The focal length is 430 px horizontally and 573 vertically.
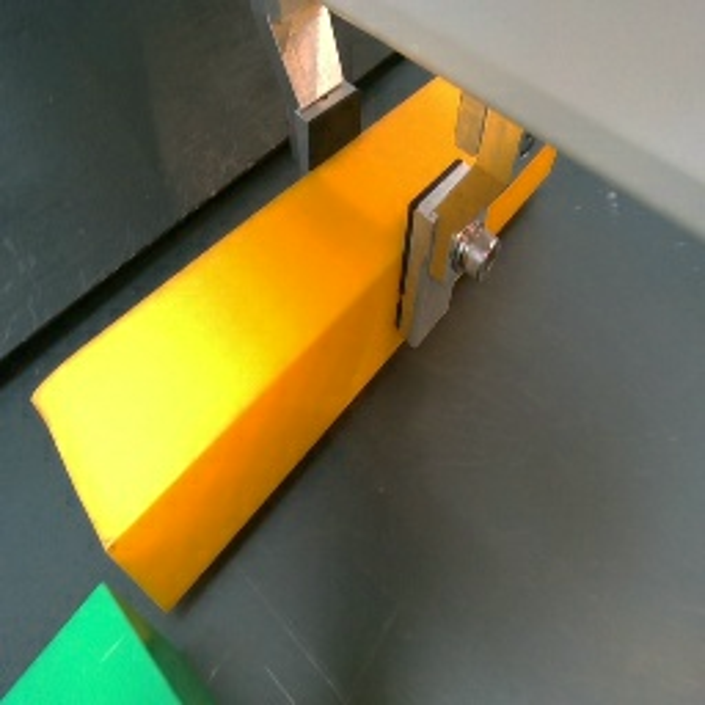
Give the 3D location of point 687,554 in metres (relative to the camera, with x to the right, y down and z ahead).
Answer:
(0.099, 0.043, 0.124)

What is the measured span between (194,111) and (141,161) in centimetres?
3.0

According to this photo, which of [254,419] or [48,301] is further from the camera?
[48,301]

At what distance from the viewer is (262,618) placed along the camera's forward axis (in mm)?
117

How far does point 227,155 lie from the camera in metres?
0.197

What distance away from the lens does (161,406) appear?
9.4 centimetres

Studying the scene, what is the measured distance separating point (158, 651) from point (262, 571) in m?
0.043

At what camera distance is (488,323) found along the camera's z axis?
0.545 feet

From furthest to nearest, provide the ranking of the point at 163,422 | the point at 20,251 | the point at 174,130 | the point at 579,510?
1. the point at 174,130
2. the point at 20,251
3. the point at 579,510
4. the point at 163,422

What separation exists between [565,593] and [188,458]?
0.342ft

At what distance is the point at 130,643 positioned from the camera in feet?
0.238

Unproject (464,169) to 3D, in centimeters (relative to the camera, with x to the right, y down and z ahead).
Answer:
(3.1, -3.6, 11.1)

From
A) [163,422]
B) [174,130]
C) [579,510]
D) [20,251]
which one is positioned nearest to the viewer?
[163,422]

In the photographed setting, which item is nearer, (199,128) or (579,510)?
(579,510)

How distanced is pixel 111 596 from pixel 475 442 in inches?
4.24

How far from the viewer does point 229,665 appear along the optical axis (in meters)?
0.112

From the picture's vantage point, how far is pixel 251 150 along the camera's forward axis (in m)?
0.204

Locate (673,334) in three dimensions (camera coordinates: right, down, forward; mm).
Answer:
(125, -6, 163)

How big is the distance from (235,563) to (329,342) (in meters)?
0.057

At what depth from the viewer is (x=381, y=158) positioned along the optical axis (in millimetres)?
136

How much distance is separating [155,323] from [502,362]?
0.117 meters

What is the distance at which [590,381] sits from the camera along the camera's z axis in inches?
6.01

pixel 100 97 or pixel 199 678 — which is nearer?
pixel 199 678
